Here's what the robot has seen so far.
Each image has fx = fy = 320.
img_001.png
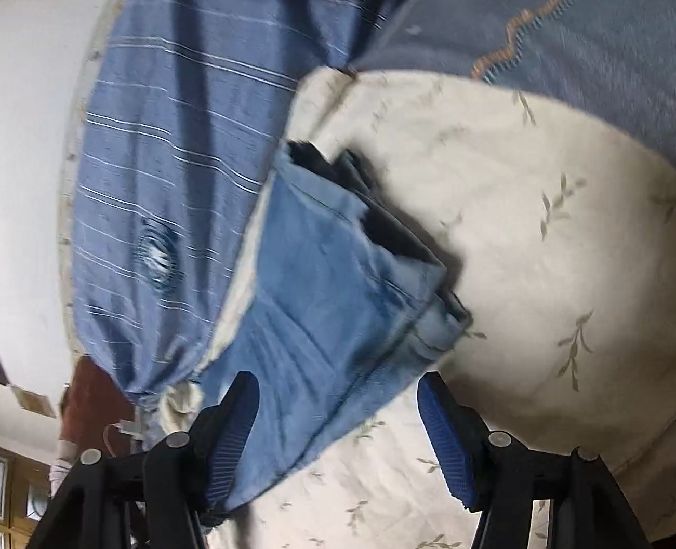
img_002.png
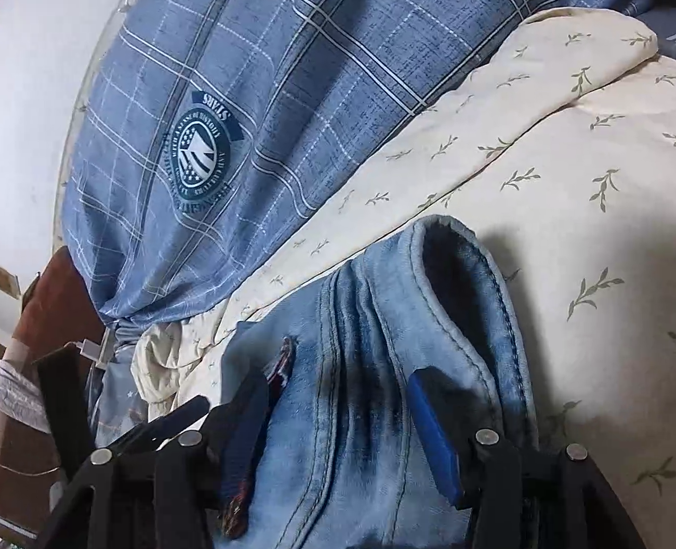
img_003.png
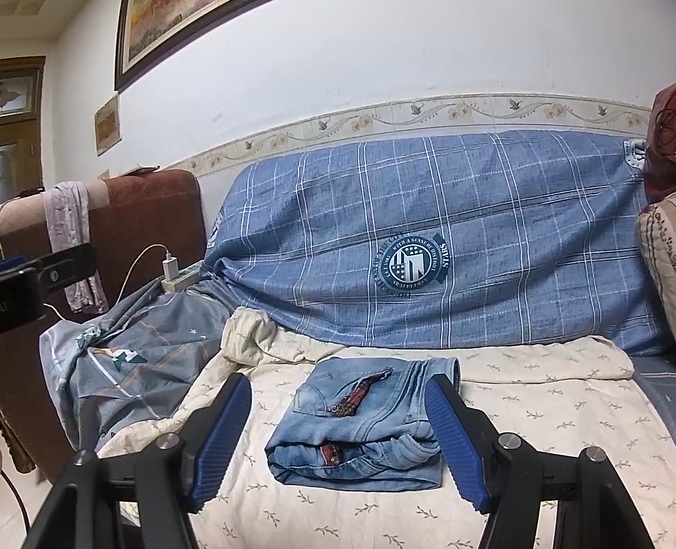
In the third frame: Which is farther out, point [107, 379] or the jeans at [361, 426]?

point [107, 379]

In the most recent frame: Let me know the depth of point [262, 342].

about 64.4 cm

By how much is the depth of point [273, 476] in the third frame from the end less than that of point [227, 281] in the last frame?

58.6 cm

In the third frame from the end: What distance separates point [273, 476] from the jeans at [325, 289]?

about 15.2 cm

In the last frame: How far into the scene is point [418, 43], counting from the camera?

about 76.3 cm

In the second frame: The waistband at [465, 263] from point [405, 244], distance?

about 2.6 cm

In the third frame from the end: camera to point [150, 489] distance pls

about 5.1 cm

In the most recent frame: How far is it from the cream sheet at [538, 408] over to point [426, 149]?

about 55.6 cm

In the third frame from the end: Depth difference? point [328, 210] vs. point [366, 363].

about 2.4 cm

